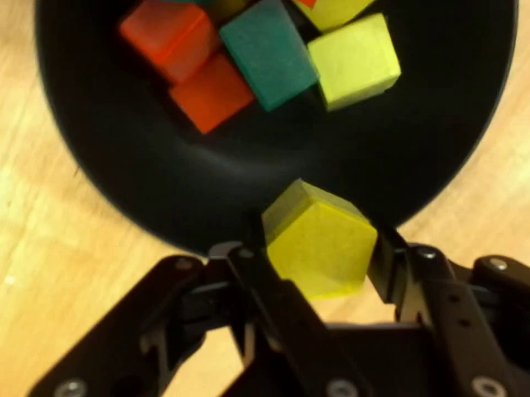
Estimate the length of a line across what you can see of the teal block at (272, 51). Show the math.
Physical span ≈ 2.9 cm
Edge pixels: (239, 71), (300, 36)
Span in the image = √((300 − 239)² + (71 − 36)²) = 70 px
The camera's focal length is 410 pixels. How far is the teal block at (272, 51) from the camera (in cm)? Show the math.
Depth = focal length × physical span ÷ span in the image = 410 × 2.9 ÷ 70 = 17.0 cm
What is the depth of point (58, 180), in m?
0.230
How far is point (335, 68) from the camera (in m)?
0.186
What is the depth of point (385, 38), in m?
0.182
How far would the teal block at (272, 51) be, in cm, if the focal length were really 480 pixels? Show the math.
Depth = focal length × physical span ÷ span in the image = 480 × 2.9 ÷ 70 = 19.9 cm
